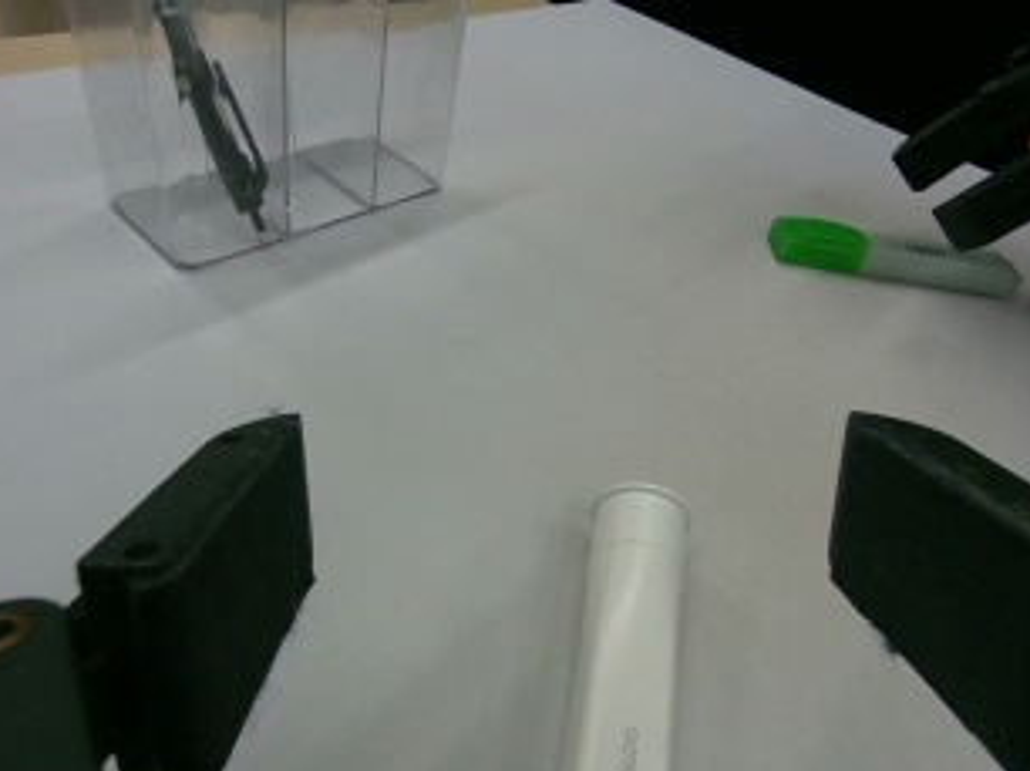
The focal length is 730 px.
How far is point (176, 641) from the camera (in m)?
0.06
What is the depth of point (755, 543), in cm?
21.5
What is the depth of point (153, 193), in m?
0.24
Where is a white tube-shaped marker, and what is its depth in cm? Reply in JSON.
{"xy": [627, 668], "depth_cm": 15.4}
